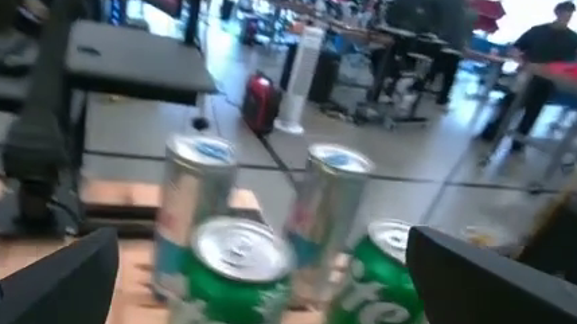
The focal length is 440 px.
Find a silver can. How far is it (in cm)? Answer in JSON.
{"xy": [339, 170], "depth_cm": 34.2}
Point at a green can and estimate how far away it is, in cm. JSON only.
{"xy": [374, 313], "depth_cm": 26.9}
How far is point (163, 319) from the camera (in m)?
0.34
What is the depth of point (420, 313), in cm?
26.0
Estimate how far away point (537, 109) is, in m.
3.77
